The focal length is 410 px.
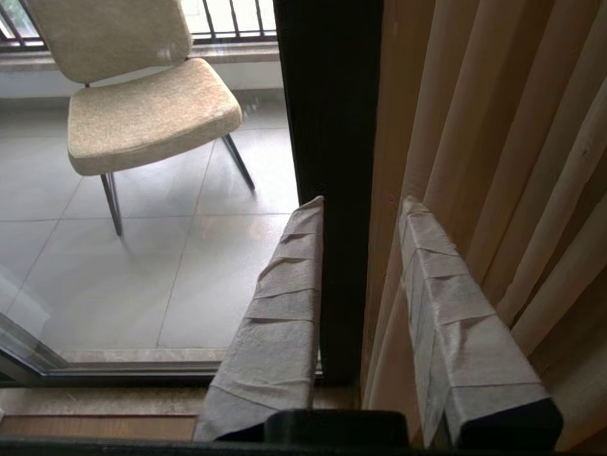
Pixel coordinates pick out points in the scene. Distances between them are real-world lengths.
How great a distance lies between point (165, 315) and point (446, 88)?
1260 millimetres

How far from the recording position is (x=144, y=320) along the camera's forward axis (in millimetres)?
1381

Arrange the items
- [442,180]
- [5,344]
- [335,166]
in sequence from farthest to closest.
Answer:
[5,344], [335,166], [442,180]

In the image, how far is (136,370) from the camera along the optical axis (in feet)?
4.110

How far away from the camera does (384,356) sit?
0.606 m

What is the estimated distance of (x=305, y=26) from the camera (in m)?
0.419

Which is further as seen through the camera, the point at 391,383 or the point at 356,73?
the point at 391,383

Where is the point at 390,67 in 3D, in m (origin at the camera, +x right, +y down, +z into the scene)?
(0.090, -0.161, 0.414)

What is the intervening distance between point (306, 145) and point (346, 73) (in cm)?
10.9

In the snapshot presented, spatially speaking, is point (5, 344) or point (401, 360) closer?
point (401, 360)

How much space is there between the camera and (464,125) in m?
0.312

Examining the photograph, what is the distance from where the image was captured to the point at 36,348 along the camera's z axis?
1.235m

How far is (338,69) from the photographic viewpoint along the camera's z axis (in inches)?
17.65

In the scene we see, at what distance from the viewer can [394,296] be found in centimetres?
54.1

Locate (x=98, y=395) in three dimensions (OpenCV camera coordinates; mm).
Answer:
(-608, 502, 1277)

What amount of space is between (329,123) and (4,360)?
1.170m

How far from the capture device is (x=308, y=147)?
530mm

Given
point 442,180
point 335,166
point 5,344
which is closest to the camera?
point 442,180

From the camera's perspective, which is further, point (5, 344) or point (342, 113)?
point (5, 344)

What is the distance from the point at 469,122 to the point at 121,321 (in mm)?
1347

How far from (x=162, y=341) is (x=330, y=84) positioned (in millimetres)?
1117

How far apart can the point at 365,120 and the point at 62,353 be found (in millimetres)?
1306

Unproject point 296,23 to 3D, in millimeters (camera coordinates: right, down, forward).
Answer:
(-5, -203, 417)
